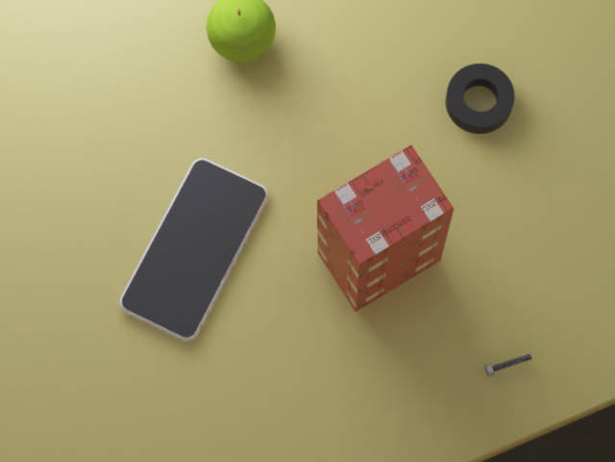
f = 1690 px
width of the phone	0.08 metres
estimated width of the roll of tape	0.06 metres
the phone located at (194, 249) to the roll of tape located at (481, 79) dist	0.31 metres
